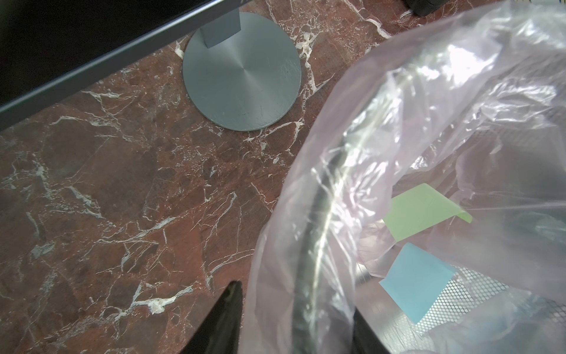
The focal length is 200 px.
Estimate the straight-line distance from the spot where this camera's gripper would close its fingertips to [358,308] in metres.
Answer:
0.23

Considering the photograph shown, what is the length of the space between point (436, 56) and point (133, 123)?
0.39 meters

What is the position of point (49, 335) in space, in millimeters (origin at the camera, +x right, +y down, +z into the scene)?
(-331, 212, 280)

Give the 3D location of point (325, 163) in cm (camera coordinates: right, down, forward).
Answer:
(1.4, -0.4, 6.6)

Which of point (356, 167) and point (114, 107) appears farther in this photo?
point (114, 107)

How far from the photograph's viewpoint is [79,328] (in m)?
0.28

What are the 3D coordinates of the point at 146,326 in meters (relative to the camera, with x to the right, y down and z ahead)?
(-0.202, 0.209, 0.293)

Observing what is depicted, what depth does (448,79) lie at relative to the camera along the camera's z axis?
0.08m

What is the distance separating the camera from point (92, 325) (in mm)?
286

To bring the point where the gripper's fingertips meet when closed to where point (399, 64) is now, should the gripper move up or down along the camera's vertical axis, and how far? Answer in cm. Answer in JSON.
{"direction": "up", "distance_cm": 8.8}

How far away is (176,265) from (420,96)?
1.159 feet

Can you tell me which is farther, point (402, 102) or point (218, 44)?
point (218, 44)

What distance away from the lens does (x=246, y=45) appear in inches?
13.32

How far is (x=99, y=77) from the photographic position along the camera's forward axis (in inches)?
6.16

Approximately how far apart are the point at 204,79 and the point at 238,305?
1.089 ft

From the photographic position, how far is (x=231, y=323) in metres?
0.08

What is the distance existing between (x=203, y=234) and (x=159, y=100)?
219 millimetres

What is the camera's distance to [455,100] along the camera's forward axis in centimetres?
8.6

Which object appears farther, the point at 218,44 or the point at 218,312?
the point at 218,44

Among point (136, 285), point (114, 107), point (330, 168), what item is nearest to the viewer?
point (330, 168)

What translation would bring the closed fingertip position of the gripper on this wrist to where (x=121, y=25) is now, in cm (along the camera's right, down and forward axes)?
(-11.1, -14.7, 4.0)

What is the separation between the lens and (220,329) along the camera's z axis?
0.213 feet

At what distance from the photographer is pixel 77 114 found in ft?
1.03

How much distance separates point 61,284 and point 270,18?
522 millimetres

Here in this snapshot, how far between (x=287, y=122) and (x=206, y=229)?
8.48 inches

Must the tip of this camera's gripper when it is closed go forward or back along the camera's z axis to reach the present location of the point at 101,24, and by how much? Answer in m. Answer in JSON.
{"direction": "forward", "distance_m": 0.033}

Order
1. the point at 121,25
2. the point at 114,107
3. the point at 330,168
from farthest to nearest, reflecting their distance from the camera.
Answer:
the point at 114,107, the point at 121,25, the point at 330,168
